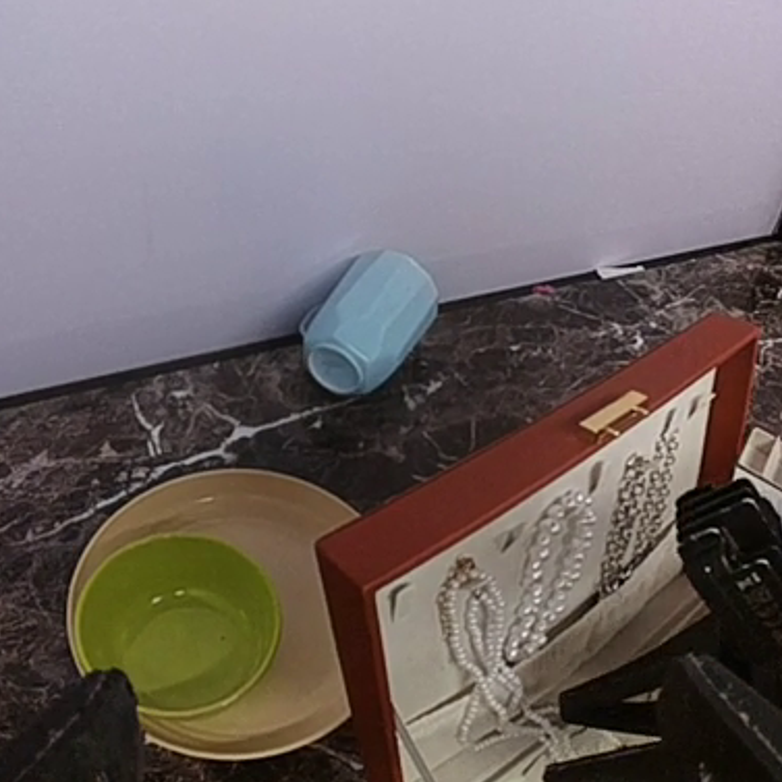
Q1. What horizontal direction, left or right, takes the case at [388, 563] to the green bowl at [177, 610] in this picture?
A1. left

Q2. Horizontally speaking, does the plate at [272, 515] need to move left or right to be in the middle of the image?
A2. right

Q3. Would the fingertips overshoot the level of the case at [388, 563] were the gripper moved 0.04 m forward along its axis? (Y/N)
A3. N

